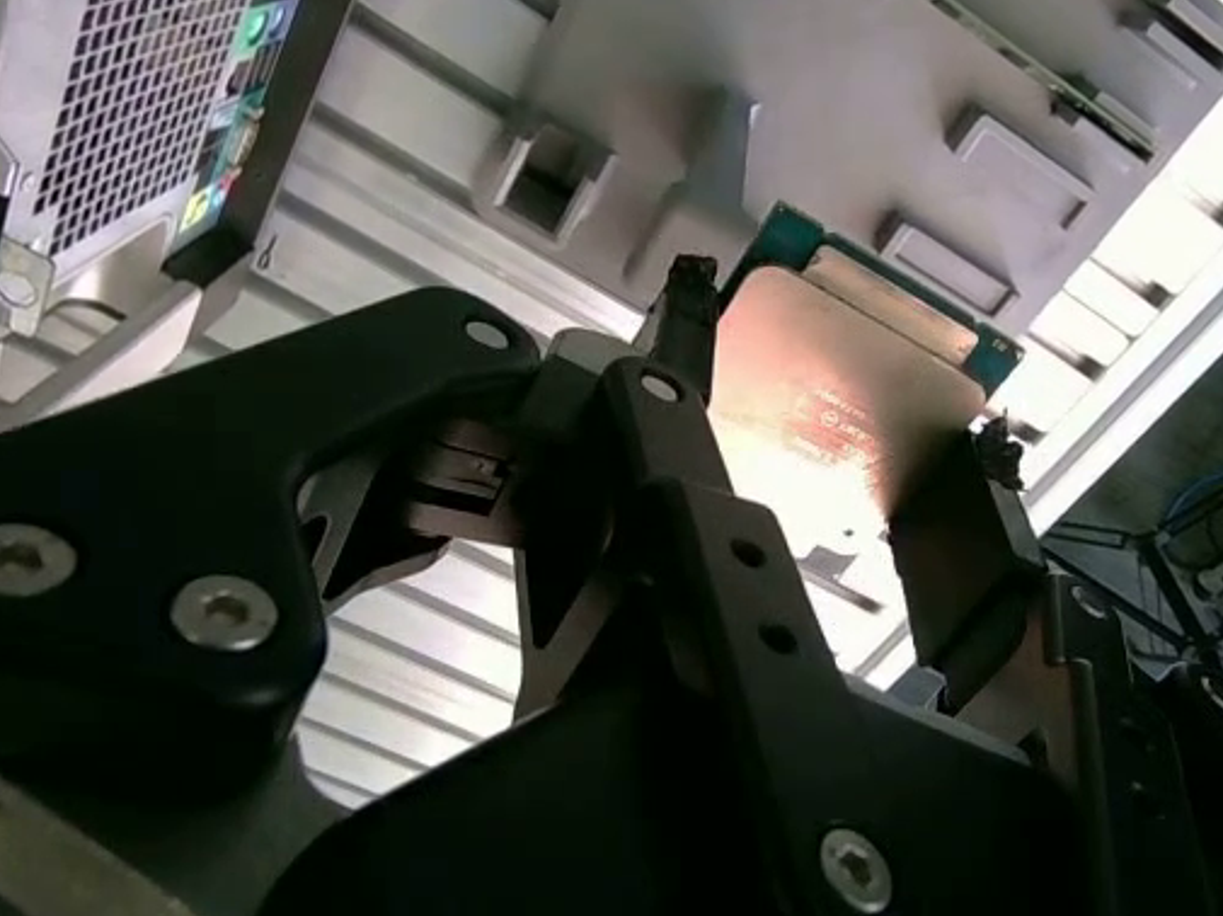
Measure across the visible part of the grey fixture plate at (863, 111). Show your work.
Real span ≈ 24.9 cm
Edge pixels: (526, 111), (1204, 111)
Apparent span = 1204 − 526 = 678 px
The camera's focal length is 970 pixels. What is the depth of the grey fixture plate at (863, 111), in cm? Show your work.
Distance = focal length × real span ÷ apparent span = 970 × 24.9 ÷ 678 = 35.6 cm
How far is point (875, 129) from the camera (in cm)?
35.5
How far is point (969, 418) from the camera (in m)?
0.147
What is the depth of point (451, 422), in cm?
9.9
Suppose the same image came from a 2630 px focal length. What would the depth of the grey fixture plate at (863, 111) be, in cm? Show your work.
Distance = focal length × real span ÷ apparent span = 2630 × 24.9 ÷ 678 = 96.6 cm
